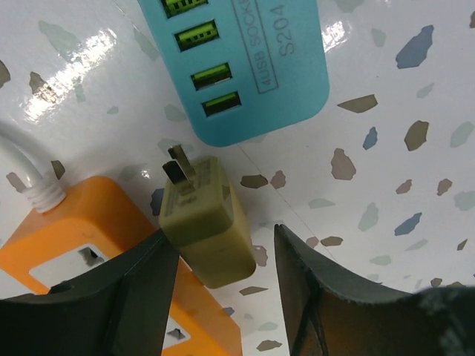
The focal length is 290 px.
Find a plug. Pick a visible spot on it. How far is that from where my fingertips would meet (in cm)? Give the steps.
Where the fingertips would meet: at (226, 228), depth ~ 14.8 cm
Plug: at (204, 226), depth ~ 10.9 cm
Ahead = object depth - fingertip depth = 10.9 - 14.8 = -3.9 cm
Right of the fingertips ~ -0.6 cm
Down from the fingertips ~ -0.7 cm
Straight-line distance = sqrt(ahead**2 + right**2 + down**2) = sqrt((-3.9)**2 + (-0.6)**2 + (-0.7)**2) = 4.0 cm
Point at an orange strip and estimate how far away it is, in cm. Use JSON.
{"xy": [73, 245], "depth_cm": 11.7}
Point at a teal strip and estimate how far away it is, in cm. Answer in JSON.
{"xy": [245, 81], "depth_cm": 9.3}
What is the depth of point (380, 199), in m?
0.16
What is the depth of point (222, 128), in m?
0.10
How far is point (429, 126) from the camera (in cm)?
14.3
